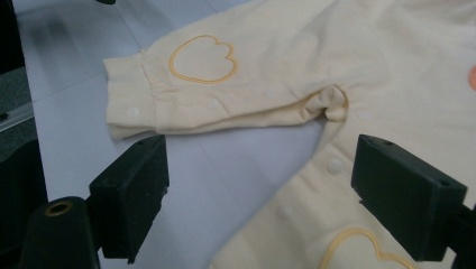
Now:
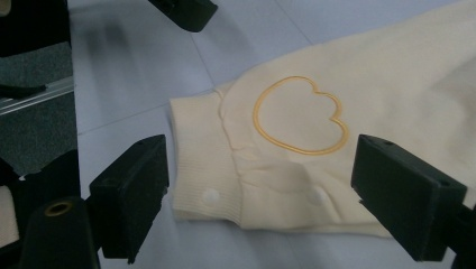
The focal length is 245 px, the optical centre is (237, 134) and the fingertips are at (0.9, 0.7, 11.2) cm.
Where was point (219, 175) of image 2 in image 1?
[140, 100]
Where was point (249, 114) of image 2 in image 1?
[166, 63]
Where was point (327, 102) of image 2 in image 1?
[224, 48]
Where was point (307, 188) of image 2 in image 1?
[205, 101]
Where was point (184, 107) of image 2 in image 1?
[115, 63]
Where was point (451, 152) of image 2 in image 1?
[308, 66]
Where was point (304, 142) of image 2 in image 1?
[206, 75]
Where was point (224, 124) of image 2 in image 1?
[145, 70]
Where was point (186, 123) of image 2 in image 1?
[117, 73]
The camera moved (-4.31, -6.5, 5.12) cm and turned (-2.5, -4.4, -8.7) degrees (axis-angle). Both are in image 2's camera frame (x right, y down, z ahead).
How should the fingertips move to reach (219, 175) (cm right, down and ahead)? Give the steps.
Same point in image 1: (140, 100)
Lens distortion: small
Without the rotation = (140, 100) rotated by (2.5, 4.4, 8.7) degrees = (167, 77)
Parallax in y = 77 − 175 = -98 px
Pixels from centre = 77 − 134 = -57 px
Depth = (focal length × move down − pixels from centre × move ahead) / parallax = (245 × (-6.5) − (-57) × 5.12) / (-98) = (-1592.5 − (-291.84)) / (-98) = -1300.66 / (-98) = 13.3 cm
Right of the camera = (x − centre x) × depth / focal length = (219 − 237) × 13.3 / 245 = -1.0 cm
Down from the camera = (y − centre y) × depth / focal length = (175 − 134) × 13.3 / 245 = 2.2 cm
From the fingertips = (right, down, depth) − fingertips = (-1.0, 2.2, 13.3) − (0.9, 0.7, 11.2) = (-1.9, 1.5, 2.1) cm
Between the fingers? no
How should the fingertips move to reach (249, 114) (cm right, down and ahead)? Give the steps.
Same point in image 1: (166, 63)
Lens distortion: small
Without the rotation = (166, 63) rotated by (2.5, 4.4, 8.7) degrees = (197, 44)
Parallax in y = 44 − 114 = -70 px
Pixels from centre = 44 − 134 = -90 px
Depth = (focal length × move down − pixels from centre × move ahead) / parallax = (245 × (-6.5) − (-90) × 5.12) / (-70) = (-1592.5 − (-460.8)) / (-70) = -1131.7 / (-70) = 16.2 cm
Right of the camera = (x − centre x) × depth / focal length = (249 − 237) × 16.2 / 245 = 0.8 cm
Down from the camera = (y − centre y) × depth / focal length = (114 − 134) × 16.2 / 245 = -1.3 cm
From the fingertips = (right, down, depth) − fingertips = (0.8, -1.3, 16.2) − (0.9, 0.7, 11.2) = (-0.1, -2.0, 5.0) cm
Between the fingers? no
